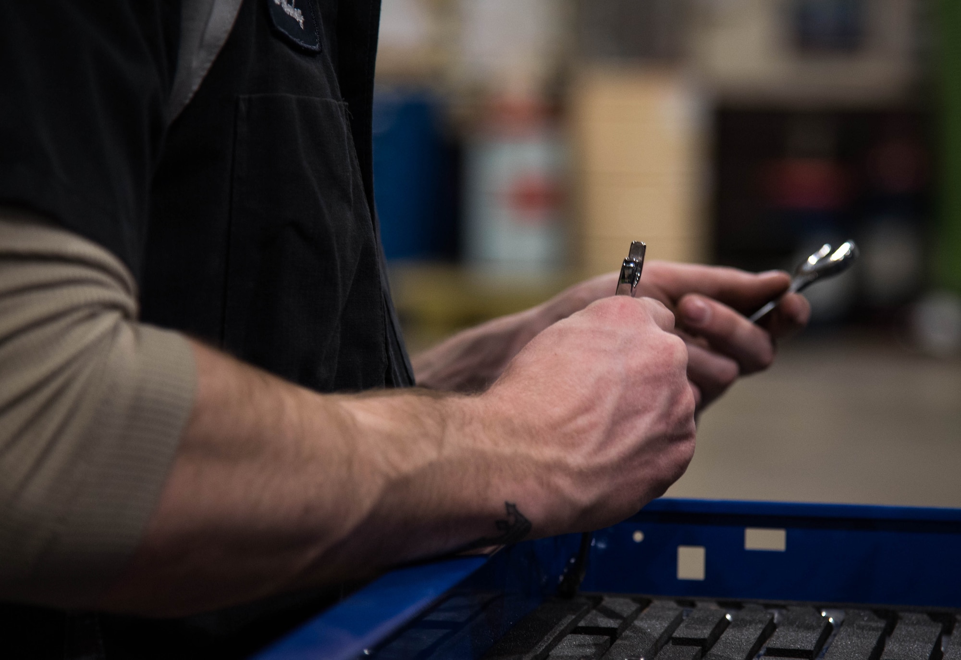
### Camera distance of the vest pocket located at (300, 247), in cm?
85.4 centimeters

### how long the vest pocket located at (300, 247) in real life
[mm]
160 millimeters

